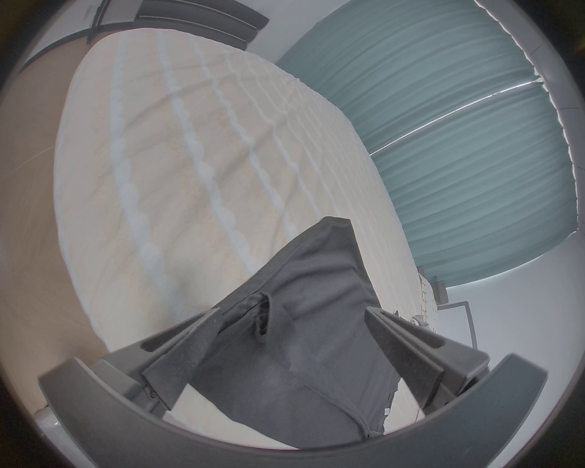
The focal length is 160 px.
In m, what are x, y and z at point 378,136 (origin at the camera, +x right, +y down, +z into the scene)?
(0.818, -0.917, 1.230)

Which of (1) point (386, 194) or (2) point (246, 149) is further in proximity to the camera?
(1) point (386, 194)

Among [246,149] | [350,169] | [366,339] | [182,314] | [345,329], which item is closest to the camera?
[182,314]

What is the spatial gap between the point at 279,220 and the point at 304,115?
14.74 inches

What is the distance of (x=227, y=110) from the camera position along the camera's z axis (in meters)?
0.186

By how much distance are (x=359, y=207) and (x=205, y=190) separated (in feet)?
1.337

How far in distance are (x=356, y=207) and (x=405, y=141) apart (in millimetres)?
1344

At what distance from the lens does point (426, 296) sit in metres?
1.042

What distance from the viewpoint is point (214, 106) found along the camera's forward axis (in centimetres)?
17.0

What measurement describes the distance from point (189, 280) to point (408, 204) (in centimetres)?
176.6

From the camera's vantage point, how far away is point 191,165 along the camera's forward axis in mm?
134

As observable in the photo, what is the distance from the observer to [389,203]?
3.090ft

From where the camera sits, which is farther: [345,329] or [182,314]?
[345,329]

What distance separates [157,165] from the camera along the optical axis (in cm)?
11.0

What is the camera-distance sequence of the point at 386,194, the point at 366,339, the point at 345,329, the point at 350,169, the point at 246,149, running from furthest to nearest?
the point at 386,194 > the point at 350,169 > the point at 366,339 > the point at 345,329 > the point at 246,149

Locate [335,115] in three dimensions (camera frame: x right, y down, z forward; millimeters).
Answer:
(234, -637, 711)

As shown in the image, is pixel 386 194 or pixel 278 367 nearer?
pixel 278 367

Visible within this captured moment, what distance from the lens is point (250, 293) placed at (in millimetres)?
137

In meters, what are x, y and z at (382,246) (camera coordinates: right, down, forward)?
(0.306, 0.042, 0.490)

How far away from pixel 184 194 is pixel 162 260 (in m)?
0.062

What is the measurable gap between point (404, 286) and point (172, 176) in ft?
2.815

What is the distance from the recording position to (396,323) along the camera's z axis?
6.8 centimetres

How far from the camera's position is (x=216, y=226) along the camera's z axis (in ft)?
0.464
